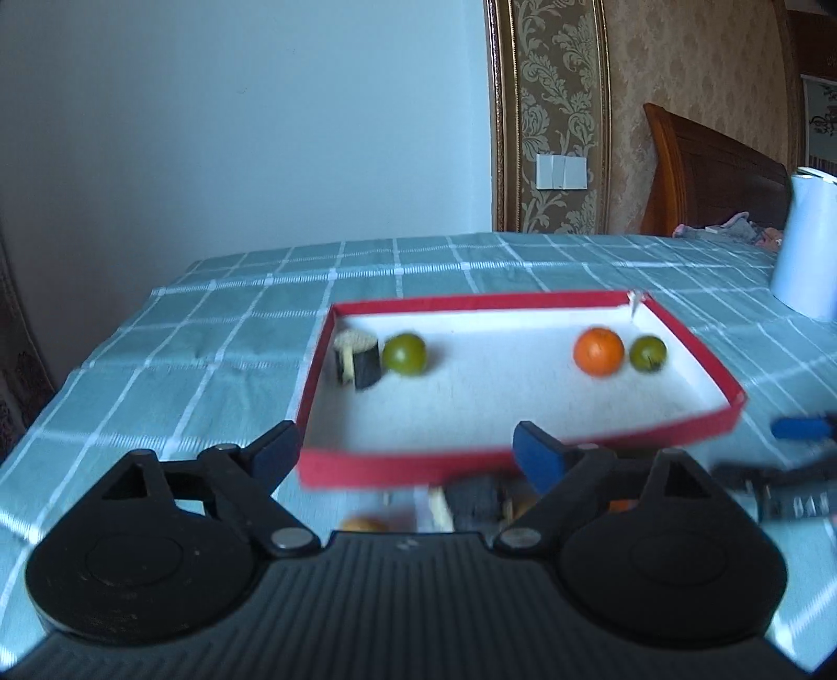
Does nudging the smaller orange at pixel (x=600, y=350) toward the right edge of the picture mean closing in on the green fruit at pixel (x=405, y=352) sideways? no
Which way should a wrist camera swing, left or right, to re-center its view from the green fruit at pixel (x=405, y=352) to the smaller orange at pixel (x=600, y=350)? right
